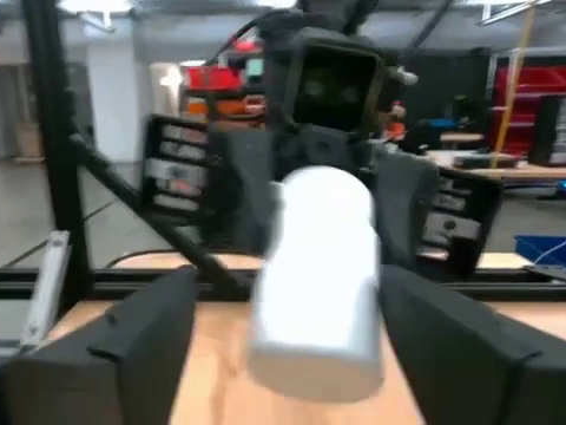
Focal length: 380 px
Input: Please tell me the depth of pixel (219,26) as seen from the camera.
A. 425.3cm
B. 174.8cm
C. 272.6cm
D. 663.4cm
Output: A
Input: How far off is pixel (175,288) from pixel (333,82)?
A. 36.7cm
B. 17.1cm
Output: B
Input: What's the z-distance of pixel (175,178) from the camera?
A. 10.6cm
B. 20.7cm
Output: B
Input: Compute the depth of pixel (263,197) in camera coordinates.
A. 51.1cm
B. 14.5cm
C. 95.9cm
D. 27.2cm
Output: B
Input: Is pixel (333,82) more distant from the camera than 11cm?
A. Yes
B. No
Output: A
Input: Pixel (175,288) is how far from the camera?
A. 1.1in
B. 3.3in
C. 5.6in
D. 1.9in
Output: B
